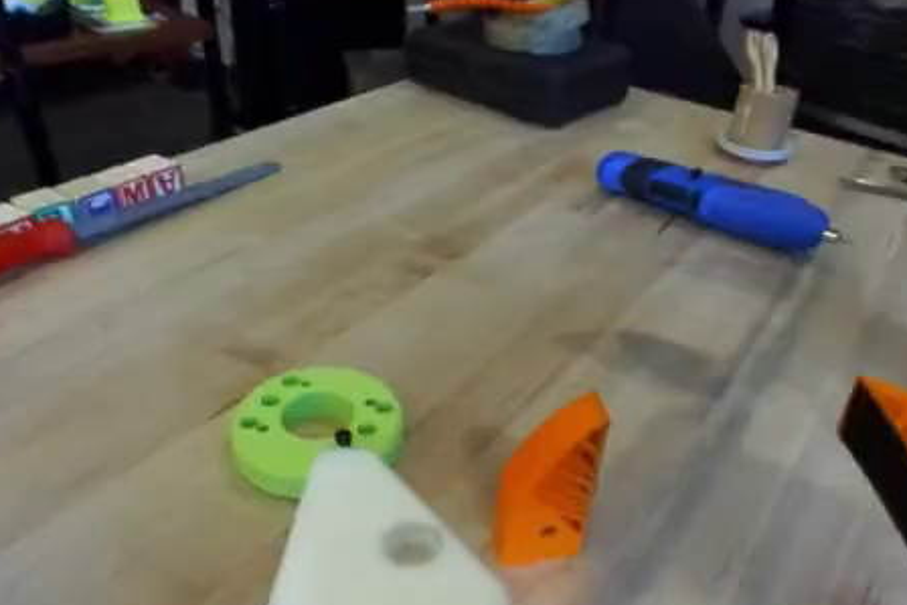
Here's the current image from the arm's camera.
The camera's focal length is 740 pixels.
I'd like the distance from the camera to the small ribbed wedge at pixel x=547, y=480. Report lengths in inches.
Close to 12.4 in.
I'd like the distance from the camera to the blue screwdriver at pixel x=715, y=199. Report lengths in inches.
Close to 24.5 in.
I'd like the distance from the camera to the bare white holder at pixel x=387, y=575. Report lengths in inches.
Close to 4.1 in.
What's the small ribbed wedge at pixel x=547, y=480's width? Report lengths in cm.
Approximately 4.3 cm.
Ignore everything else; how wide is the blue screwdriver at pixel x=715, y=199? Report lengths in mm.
About 44 mm, judging by the image.
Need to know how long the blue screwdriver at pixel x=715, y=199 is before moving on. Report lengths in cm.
It's about 22.0 cm long.
